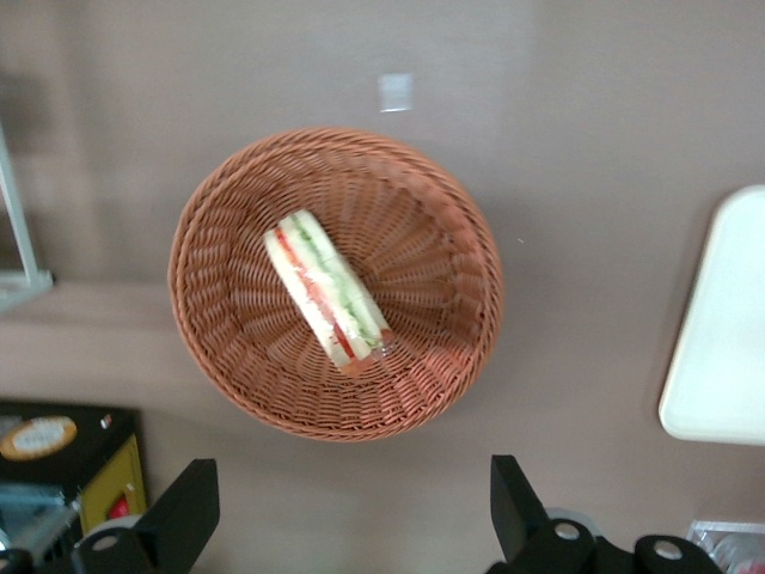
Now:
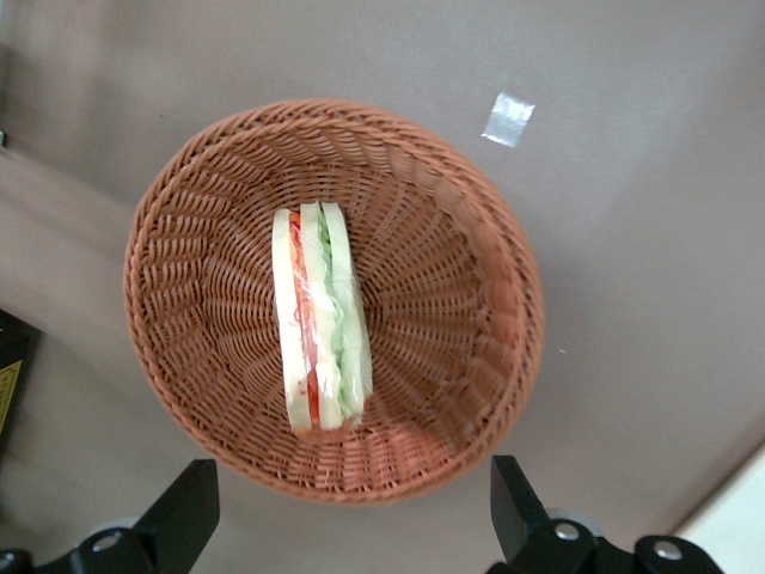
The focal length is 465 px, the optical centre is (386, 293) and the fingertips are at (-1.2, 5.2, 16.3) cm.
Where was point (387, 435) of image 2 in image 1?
[423, 364]
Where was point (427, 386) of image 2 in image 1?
[433, 313]
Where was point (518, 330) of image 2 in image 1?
[471, 237]
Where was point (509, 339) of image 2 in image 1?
[470, 247]
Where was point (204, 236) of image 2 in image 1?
[222, 278]
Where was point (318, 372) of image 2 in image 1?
[340, 324]
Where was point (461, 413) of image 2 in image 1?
[465, 319]
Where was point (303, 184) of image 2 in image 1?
[274, 207]
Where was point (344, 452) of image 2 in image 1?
[397, 391]
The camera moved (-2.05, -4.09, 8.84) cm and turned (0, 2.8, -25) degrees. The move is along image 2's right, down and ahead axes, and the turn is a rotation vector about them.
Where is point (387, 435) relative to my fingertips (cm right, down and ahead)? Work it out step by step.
In image 1: (423, 364)
Lens distortion: small
Without the rotation = (423, 364) rotated by (0, -2.8, 25) degrees = (368, 368)
Shift in y = 368 - 435 = -67 px
Pixels from centre = 368 - 293 = 75 px
Depth = (focal length * move down - pixels from centre * move ahead) / shift = (465 * (-4.09) - 75 * 8.84) / (-67) = (-1901.85 - 663) / (-67) = -2564.85 / (-67) = 38.3 cm
Right of the camera = (x - centre x) * depth / focal length = (387 - 386) * 38.3 / 465 = 0.1 cm
Down from the camera = (y - centre y) * depth / focal length = (435 - 293) * 38.3 / 465 = 11.7 cm
Offset = (right, down, depth) - fingertips = (0.1, 11.7, 38.3) - (-1.2, 5.2, 16.3) = (1.3, 6.5, 22.0) cm
Between the fingers? no
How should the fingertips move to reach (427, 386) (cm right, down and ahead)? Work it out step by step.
In image 1: (433, 313)
Lens distortion: small
Without the rotation = (433, 313) rotated by (0, -2.8, 25) degrees = (398, 326)
Shift in y = 326 - 386 = -60 px
Pixels from centre = 326 - 293 = 33 px
Depth = (focal length * move down - pixels from centre * move ahead) / shift = (465 * (-4.09) - 33 * 8.84) / (-60) = (-1901.85 - 291.72) / (-60) = -2193.57 / (-60) = 36.6 cm
Right of the camera = (x - centre x) * depth / focal length = (427 - 386) * 36.6 / 465 = 3.2 cm
Down from the camera = (y - centre y) * depth / focal length = (386 - 293) * 36.6 / 465 = 7.3 cm
Offset = (right, down, depth) - fingertips = (3.2, 7.3, 36.6) - (-1.2, 5.2, 16.3) = (4.4, 2.1, 20.3) cm
Between the fingers? no
